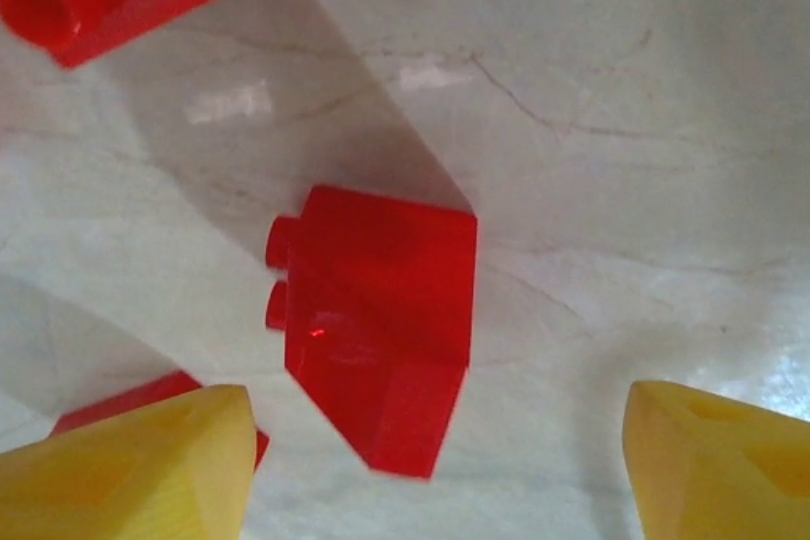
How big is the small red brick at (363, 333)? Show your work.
Actual span: about 4.0 cm
Opposite edges: (346, 441), (386, 197)
Apparent span = sqrt((386 - 346)^2 + (441 - 197)^2) = 247 px
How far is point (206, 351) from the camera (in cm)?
13.7
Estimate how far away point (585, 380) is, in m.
0.130
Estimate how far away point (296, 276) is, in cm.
9.6
